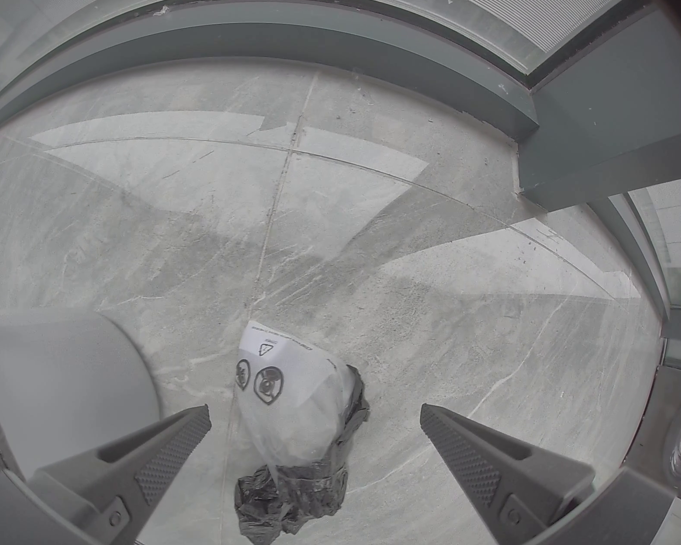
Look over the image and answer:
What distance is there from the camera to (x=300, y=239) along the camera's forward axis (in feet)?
0.573

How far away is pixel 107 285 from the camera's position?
14.0 centimetres

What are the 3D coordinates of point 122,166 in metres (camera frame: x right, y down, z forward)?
(-0.201, -0.109, 0.146)

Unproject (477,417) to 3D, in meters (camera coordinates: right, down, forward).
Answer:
(0.157, 0.152, 0.201)

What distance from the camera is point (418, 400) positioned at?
0.188 metres

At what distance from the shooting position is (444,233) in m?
0.198

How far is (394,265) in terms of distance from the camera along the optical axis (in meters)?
0.188

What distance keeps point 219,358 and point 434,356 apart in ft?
0.619

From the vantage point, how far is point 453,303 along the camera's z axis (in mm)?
198

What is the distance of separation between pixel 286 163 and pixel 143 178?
0.132 meters

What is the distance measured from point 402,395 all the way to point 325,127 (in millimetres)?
246

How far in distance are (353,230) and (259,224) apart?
75 mm

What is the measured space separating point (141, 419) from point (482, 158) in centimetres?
42.9

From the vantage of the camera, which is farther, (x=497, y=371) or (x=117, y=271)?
(x=497, y=371)

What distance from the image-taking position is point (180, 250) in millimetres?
156

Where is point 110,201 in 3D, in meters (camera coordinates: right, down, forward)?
(-0.210, -0.074, 0.143)

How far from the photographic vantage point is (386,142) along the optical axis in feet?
0.626

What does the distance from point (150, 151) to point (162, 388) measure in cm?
22.0

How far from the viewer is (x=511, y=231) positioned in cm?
21.6

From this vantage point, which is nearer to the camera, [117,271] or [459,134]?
[117,271]
